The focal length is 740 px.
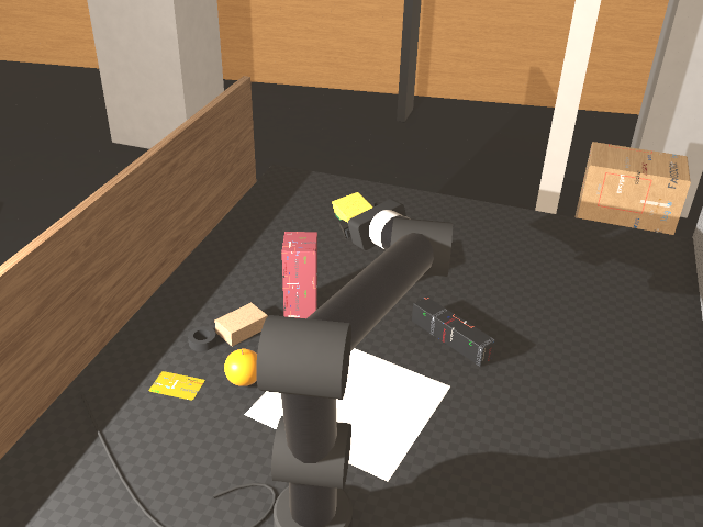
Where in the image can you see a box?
(300, 273)

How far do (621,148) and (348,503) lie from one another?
1.867m

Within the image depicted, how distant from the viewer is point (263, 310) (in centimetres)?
153.0

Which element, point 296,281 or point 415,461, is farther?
point 296,281

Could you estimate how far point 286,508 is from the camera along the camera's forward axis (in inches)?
42.80

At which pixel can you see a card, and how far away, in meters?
(177, 385), 1.341 meters

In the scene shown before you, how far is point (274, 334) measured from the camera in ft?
2.735

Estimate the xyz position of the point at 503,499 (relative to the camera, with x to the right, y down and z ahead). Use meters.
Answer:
(0.239, 0.370, 1.151)

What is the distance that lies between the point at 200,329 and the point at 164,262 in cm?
32.7

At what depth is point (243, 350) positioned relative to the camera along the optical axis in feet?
4.370

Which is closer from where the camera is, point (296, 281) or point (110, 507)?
point (110, 507)

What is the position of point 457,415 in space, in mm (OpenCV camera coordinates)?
(187, 269, 1296)

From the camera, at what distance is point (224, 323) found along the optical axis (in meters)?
1.439

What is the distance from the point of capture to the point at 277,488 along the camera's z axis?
116.0cm

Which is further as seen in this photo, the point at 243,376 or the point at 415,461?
the point at 243,376

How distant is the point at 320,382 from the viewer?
825 millimetres

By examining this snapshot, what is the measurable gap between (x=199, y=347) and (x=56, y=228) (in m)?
0.337

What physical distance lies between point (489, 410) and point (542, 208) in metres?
1.611

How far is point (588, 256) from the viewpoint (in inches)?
67.93
